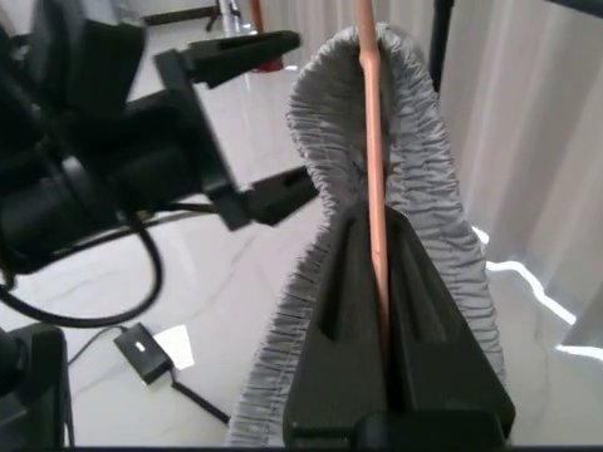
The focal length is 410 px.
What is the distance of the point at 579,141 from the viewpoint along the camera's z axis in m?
1.067

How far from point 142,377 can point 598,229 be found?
1.411 m

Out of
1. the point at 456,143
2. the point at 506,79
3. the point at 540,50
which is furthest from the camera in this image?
the point at 456,143

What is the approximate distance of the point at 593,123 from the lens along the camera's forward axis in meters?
1.008

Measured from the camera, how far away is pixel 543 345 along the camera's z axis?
4.060 feet

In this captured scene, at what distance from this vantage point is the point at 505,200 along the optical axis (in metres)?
1.346

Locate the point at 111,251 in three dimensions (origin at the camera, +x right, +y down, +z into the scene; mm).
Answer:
(-757, 103, 1682)

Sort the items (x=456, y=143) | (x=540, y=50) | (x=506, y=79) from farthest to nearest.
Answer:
(x=456, y=143), (x=506, y=79), (x=540, y=50)

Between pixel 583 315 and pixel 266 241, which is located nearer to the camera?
pixel 583 315

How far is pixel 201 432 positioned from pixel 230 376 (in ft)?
0.572

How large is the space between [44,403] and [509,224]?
139.5 centimetres

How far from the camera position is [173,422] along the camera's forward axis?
117.3 centimetres

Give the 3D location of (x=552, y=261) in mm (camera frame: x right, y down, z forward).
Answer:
(852, 122, 1290)

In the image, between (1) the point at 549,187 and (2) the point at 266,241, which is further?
(2) the point at 266,241

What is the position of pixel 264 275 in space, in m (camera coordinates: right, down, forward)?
(-0.135, 0.187, 1.545)

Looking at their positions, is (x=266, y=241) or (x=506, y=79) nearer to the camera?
(x=506, y=79)

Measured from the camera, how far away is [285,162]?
2.135 metres

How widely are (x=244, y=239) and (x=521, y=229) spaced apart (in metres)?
1.068

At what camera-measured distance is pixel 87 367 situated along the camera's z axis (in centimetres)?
132.1

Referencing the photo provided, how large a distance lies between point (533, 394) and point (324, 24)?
6.418 feet

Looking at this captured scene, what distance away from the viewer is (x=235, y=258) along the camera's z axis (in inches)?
63.67

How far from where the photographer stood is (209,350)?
133.2 cm

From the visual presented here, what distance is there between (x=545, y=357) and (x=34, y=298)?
1776mm
